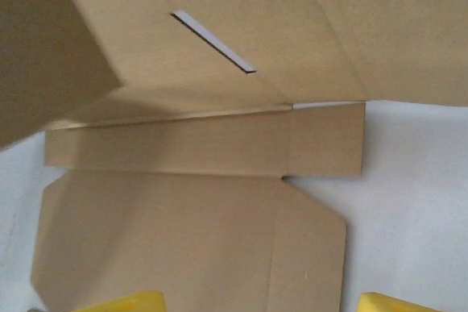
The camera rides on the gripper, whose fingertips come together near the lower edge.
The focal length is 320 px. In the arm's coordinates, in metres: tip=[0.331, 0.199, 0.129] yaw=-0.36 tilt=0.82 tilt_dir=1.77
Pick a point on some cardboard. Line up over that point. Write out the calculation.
Cardboard: pixel (303, 141)
Going straight down, the gripper lands at: (353, 283)
Error right in the image ≈ -0.030 m
Error up in the image ≈ 0.096 m
Image right, in the arm's axes = (cos(yaw), sin(yaw)) = (cos(-0.36), sin(-0.36)) = (0.936, -0.352)
Image up, in the arm's axes = (-sin(yaw), cos(yaw)) = (0.352, 0.936)
Move = error right × image right + error up × image up = -0.030 × (0.936, -0.352) + 0.096 × (0.352, 0.936) = (0.006, 0.100) m
Target = tip + move = (0.331, 0.199) + (0.006, 0.100) = (0.337, 0.299) m
Length of the move = √(0.006² + 0.100²) = 0.100 m
Already lined up (within 0.02 m)? 0.100 ≥ 0.02, so no
